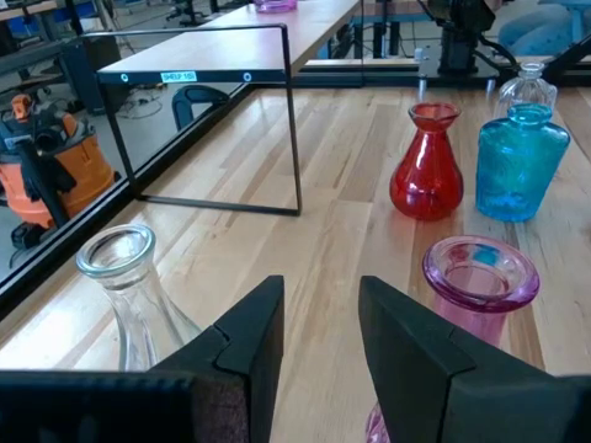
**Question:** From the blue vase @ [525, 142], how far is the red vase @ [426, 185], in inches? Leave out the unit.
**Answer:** 3.4

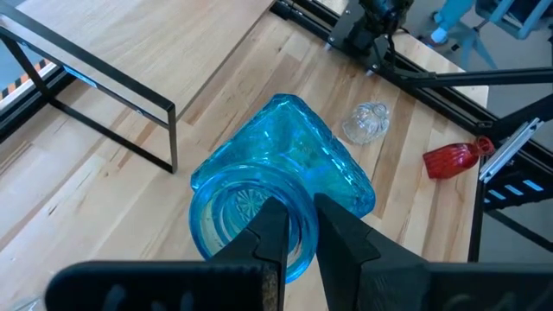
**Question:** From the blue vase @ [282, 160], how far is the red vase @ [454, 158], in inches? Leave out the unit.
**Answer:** 20.0

